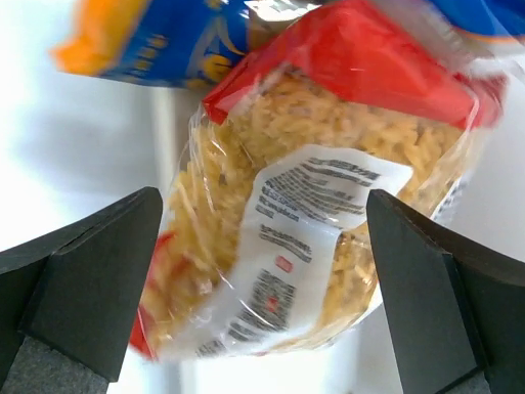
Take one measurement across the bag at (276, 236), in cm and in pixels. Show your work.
Real size ≈ 14.7 cm
Opposite edges: (203, 356), (403, 31)
Apparent size = sqrt((403 - 203)^2 + (356 - 31)^2) = 382 px
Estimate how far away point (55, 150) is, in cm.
21.3
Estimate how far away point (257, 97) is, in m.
0.143
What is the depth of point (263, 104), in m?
0.142
